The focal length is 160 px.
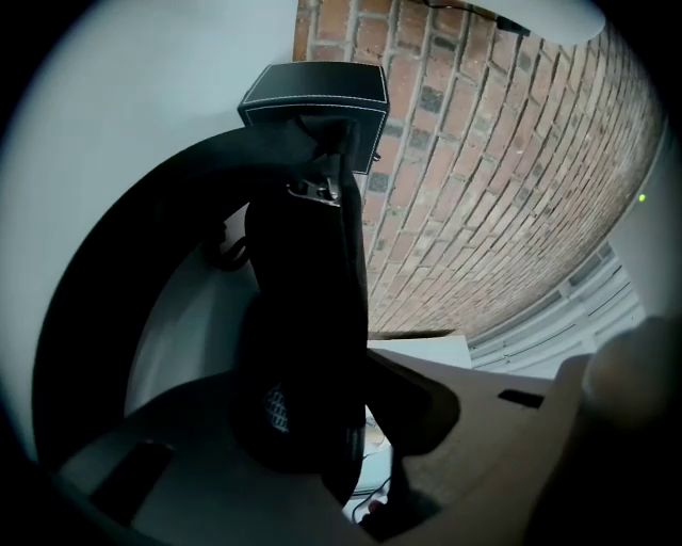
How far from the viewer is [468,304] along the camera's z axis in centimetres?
76.8

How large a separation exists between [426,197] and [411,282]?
1.140ft

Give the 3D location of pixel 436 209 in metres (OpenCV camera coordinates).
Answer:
(0.233, -0.153, 0.349)

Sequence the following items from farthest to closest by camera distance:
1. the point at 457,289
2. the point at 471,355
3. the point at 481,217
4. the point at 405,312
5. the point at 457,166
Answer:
the point at 471,355, the point at 405,312, the point at 457,289, the point at 481,217, the point at 457,166

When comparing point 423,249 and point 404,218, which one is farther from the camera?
point 423,249

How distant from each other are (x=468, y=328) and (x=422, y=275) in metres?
1.137

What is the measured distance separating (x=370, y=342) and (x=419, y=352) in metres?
0.358

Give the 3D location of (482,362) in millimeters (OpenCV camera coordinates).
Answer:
(1553, 998, 1303)

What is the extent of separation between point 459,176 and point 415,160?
0.115 metres

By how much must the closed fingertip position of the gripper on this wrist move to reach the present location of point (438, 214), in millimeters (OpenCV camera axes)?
(237, -198, 250)

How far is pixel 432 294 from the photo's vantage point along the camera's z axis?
0.674m

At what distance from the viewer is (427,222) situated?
1.249 ft

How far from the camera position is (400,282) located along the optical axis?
595mm

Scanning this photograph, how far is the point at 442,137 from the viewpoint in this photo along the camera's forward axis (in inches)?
8.71

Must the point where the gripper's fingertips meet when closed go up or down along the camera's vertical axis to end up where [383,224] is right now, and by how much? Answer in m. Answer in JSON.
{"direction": "up", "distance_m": 0.174}

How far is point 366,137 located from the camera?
115 mm

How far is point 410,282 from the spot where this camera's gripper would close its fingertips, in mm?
549

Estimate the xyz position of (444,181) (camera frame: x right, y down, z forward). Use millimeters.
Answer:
(227, -198, 292)

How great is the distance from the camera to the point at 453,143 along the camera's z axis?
226mm

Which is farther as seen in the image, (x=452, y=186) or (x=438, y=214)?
(x=438, y=214)

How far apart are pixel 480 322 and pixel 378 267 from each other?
1229 millimetres

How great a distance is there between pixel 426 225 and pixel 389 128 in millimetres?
254

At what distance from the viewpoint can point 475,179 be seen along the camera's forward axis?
0.275 meters

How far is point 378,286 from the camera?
2.029 ft

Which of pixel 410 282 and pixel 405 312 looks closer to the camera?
pixel 410 282

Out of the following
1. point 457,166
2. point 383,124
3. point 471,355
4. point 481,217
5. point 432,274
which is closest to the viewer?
point 383,124
